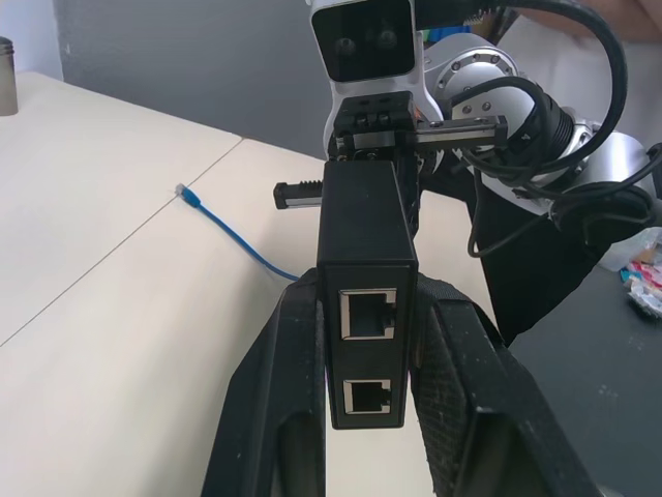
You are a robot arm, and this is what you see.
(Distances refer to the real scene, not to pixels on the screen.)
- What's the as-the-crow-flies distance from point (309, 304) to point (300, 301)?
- 0.2 centimeters
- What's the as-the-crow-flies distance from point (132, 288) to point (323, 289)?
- 32.3 centimeters
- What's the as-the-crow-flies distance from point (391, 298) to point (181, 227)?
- 40.0 centimeters
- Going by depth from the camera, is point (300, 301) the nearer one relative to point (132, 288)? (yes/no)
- yes
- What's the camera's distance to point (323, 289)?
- 8.2 centimeters
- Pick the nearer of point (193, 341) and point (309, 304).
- point (309, 304)
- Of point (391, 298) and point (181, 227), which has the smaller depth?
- point (391, 298)
